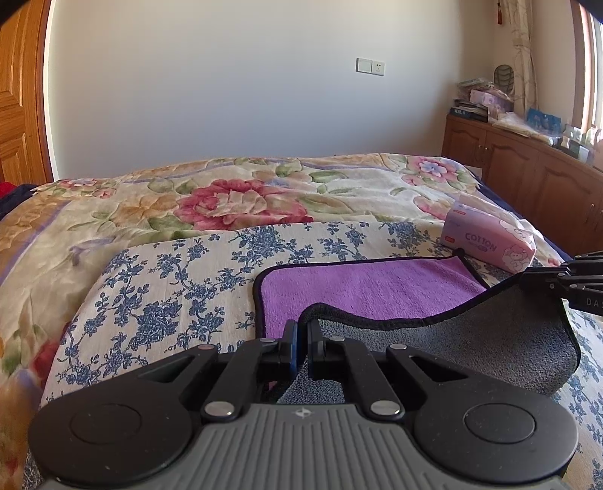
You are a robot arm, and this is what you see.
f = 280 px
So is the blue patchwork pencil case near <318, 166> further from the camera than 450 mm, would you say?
Not visible.
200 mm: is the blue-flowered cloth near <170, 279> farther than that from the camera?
Yes.
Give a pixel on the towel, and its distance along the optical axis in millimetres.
<362, 287>, 297 mm
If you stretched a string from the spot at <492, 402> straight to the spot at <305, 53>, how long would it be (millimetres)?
1579
